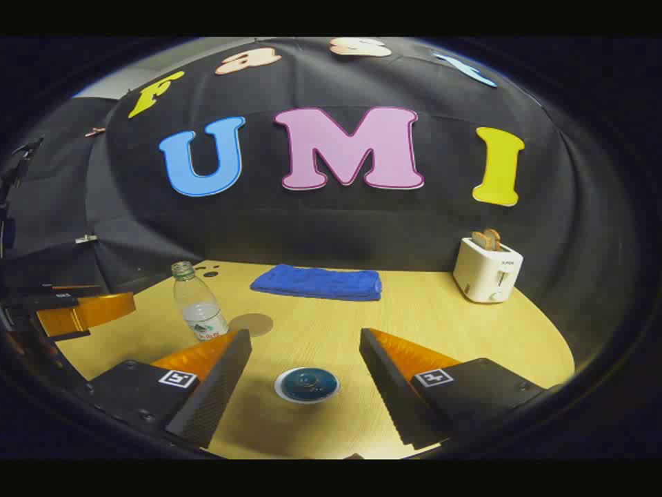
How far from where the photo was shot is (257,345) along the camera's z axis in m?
0.38

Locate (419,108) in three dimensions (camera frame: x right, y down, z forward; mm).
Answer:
(271, -454, 479)

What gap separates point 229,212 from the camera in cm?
65.4

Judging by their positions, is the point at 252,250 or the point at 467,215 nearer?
the point at 467,215

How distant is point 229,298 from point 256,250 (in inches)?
9.19

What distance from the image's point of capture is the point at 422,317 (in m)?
0.47

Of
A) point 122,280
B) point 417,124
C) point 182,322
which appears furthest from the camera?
point 122,280

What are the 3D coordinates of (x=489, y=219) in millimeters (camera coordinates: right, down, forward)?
(536, -113, 593)

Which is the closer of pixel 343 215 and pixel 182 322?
pixel 182 322

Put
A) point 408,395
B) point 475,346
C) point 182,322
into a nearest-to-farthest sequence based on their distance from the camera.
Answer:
point 408,395 → point 475,346 → point 182,322

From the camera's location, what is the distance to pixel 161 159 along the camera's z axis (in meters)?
0.56

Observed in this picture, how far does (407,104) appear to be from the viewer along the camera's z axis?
480 mm

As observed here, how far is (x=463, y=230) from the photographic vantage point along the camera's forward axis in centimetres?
62.7

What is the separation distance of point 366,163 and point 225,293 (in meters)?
0.58

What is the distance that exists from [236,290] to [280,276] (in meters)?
0.14

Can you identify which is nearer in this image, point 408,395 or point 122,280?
point 408,395

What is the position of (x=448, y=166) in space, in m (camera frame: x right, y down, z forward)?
(0.352, -0.270, 0.543)

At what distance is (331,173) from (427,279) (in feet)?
1.57

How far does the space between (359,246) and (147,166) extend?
863 mm

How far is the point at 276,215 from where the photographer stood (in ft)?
2.13

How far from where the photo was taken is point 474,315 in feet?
1.49

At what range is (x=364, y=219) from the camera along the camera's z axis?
2.104 feet

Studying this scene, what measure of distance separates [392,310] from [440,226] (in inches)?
13.12
